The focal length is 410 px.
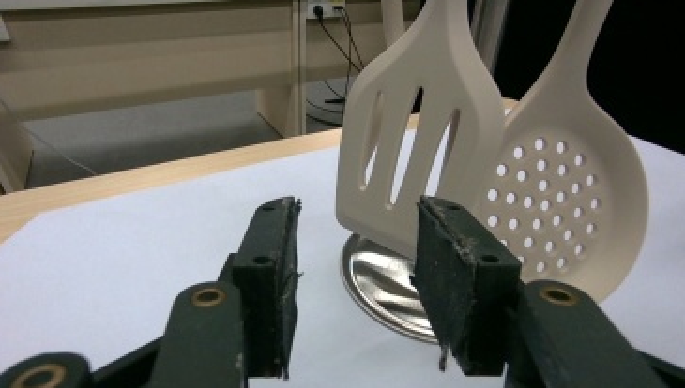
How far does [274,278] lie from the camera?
7.4cm

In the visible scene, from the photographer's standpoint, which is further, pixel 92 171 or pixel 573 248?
pixel 92 171

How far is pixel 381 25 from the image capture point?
181.8 centimetres

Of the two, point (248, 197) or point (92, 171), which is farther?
point (92, 171)

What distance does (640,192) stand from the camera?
0.225 meters

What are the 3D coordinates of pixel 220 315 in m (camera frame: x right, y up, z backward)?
(-0.019, -0.019, -0.063)

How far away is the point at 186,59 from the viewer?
5.036 feet

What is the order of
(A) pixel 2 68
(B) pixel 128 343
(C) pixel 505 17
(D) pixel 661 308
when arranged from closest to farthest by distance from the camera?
(C) pixel 505 17, (B) pixel 128 343, (D) pixel 661 308, (A) pixel 2 68

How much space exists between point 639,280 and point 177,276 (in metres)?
0.382

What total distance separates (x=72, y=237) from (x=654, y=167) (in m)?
0.651

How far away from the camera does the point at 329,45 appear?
1.771 m

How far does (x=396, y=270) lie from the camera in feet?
1.076

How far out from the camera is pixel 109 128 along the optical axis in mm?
2130

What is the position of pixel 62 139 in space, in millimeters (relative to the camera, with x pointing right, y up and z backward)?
(-1411, 275, -1988)

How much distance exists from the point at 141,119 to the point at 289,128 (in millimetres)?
922

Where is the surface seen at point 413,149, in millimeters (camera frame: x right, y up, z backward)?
(35, 22, -205)

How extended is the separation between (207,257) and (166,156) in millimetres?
1720

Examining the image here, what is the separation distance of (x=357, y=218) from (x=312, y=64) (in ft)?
5.443

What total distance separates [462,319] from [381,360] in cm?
20.5

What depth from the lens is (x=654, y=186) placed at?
0.480 m

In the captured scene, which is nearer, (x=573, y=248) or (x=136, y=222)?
(x=573, y=248)

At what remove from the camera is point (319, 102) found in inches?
96.21

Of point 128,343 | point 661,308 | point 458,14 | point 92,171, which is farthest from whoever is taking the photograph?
point 92,171
